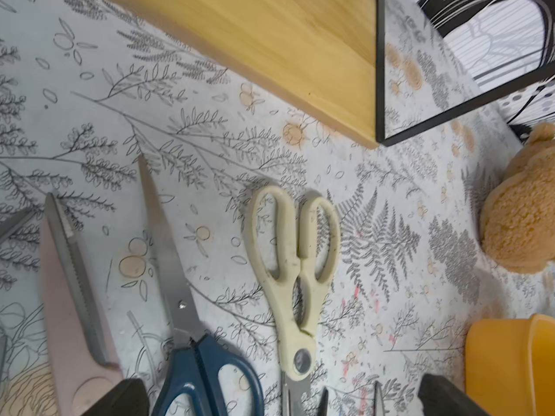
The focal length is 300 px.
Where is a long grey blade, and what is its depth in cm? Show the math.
Location: (63, 233)
Endpoints: (50, 193), (105, 365)
Size in the image = √((105 - 50)² + (365 - 193)²) = 181 px
True size ≈ 7.8 cm
Distance from the camera = focal length × true size / size in the image = 300 × 7.8 / 181 = 12.9 cm
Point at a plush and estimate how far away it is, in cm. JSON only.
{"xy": [545, 217], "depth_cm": 34.1}
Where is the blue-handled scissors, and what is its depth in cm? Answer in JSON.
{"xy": [197, 357], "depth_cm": 16.0}
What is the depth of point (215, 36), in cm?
19.1
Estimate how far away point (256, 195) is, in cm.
19.7
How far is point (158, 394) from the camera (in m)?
0.153
